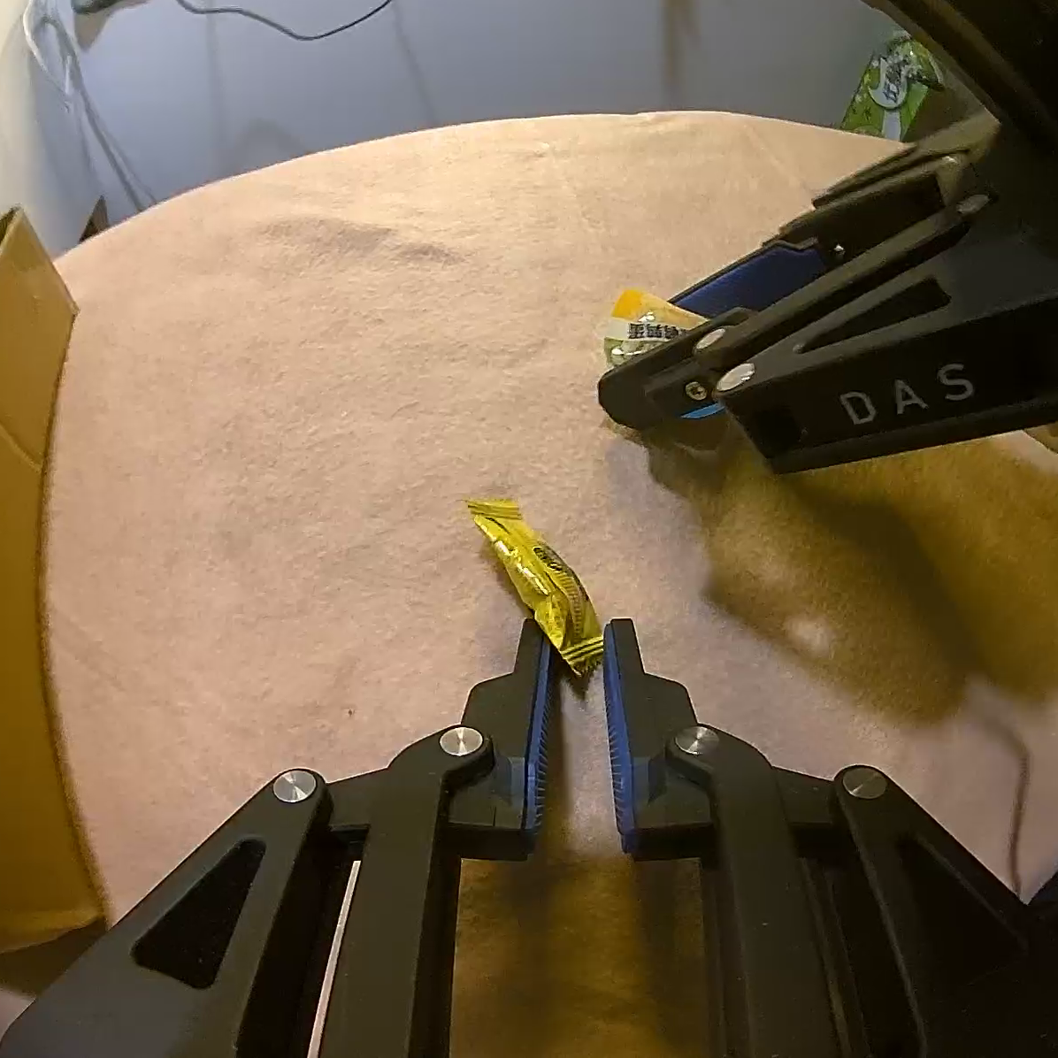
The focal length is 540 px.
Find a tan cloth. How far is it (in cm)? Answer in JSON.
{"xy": [315, 353], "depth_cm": 15.6}
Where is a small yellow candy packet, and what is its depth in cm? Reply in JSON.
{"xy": [541, 577], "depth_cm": 12.0}
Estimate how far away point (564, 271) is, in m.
0.183
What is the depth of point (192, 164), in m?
0.443
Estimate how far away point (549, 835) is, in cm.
10.5
